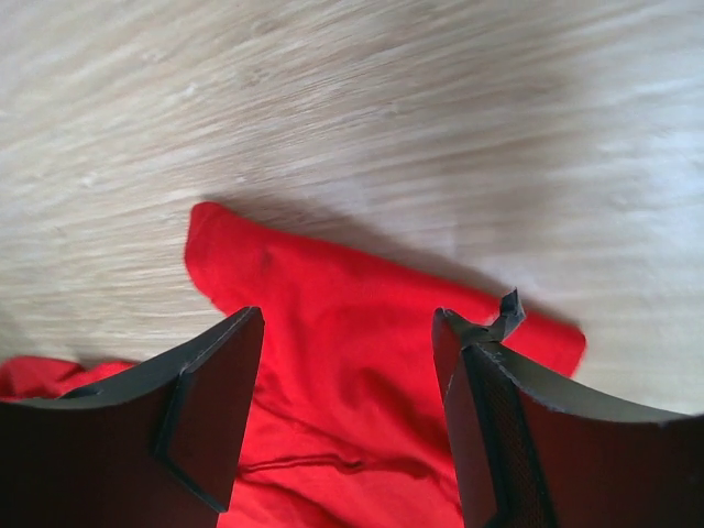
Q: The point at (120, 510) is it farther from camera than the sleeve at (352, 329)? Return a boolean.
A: False
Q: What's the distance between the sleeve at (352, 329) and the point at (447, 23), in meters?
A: Best guess: 0.128 meters.
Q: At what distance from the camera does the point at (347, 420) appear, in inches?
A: That's 9.0 inches.
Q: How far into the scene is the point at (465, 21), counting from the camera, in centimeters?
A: I'd estimate 12.9 centimeters.
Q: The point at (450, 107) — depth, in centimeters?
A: About 14.3 centimeters.
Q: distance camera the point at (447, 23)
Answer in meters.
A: 0.132 meters from the camera.
